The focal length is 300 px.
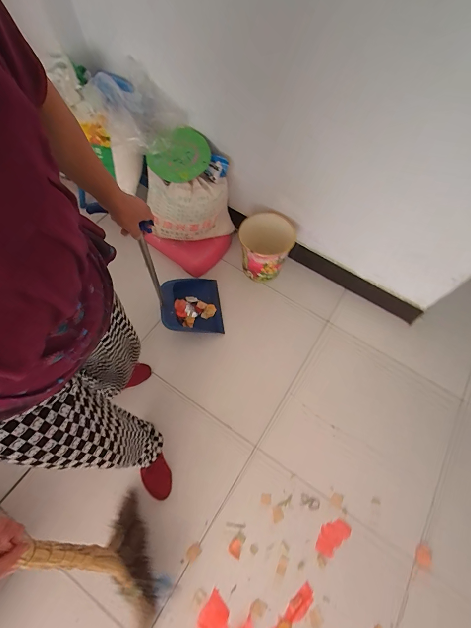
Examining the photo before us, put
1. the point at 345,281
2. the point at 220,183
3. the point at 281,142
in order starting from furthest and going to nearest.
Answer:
the point at 345,281, the point at 220,183, the point at 281,142

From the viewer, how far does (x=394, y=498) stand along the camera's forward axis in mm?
1050

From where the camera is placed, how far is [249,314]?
4.504ft

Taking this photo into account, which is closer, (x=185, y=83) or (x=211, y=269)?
(x=185, y=83)

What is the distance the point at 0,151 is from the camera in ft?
0.617

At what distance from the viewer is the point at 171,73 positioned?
1016 millimetres

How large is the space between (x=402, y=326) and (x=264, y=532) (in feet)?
3.316

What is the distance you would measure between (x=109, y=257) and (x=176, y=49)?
2.797 ft

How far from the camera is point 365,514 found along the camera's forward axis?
3.340 feet

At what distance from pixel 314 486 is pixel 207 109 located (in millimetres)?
1385

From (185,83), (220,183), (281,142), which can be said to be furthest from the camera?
(220,183)

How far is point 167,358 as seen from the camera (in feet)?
4.038

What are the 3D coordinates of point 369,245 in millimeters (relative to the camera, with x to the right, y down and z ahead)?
(510, -264, 1119)

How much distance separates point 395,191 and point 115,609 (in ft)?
4.788

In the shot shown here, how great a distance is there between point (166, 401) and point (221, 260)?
0.688m

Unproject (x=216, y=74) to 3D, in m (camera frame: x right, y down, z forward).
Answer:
(-0.056, -0.716, 0.873)

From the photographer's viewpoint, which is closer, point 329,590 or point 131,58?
point 329,590

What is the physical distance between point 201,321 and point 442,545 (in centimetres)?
115.8

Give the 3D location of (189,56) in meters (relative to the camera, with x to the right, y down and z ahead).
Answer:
(-0.142, -0.789, 0.898)

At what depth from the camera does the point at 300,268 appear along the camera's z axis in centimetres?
143.4

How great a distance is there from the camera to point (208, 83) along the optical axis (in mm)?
938

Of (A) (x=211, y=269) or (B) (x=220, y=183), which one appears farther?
(A) (x=211, y=269)

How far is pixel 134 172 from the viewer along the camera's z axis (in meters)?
1.281
